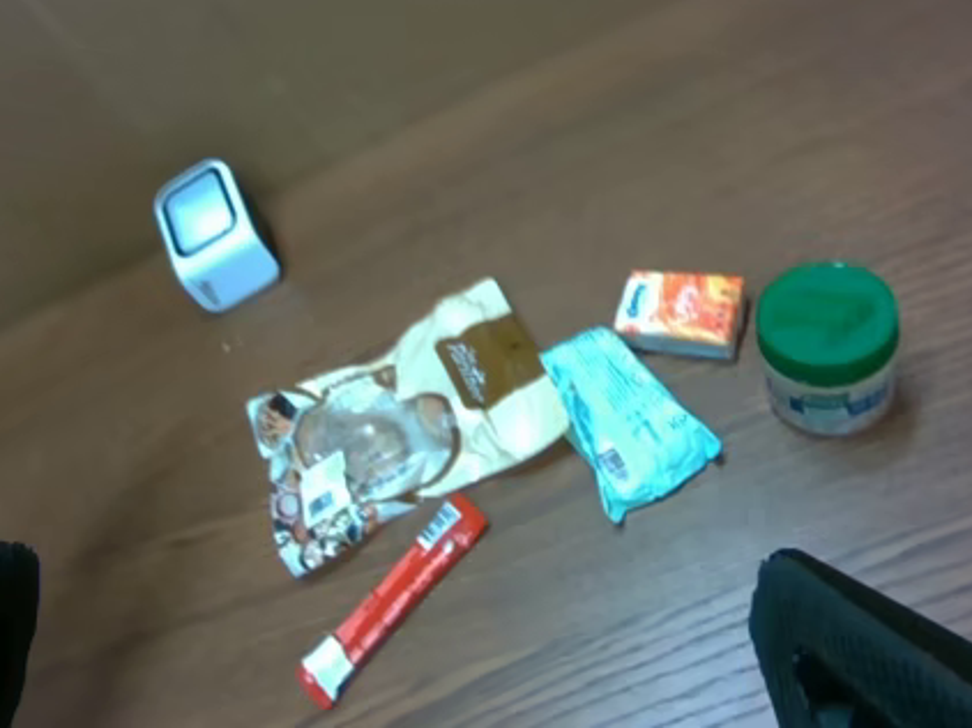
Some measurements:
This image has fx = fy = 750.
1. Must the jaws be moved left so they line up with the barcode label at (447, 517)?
nope
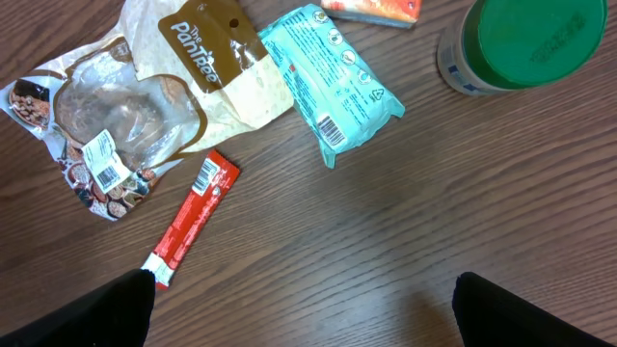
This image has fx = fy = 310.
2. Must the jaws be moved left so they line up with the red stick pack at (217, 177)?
yep
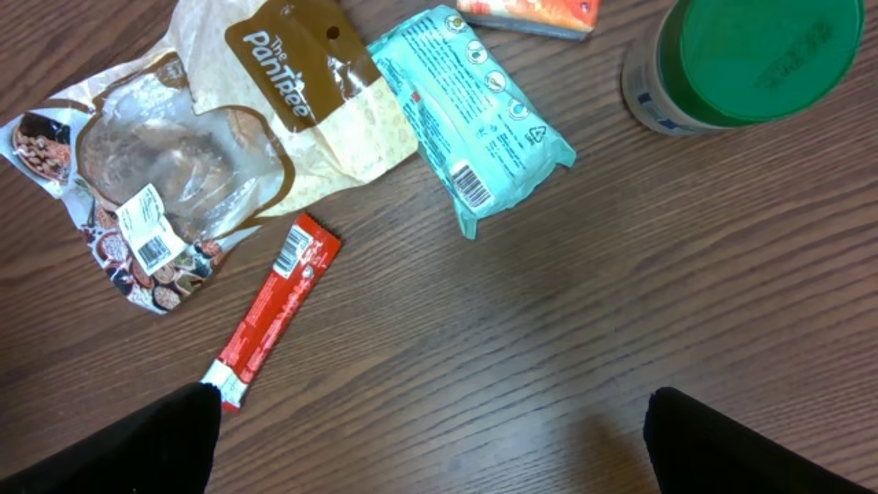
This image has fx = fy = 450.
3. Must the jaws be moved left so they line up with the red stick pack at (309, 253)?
yep
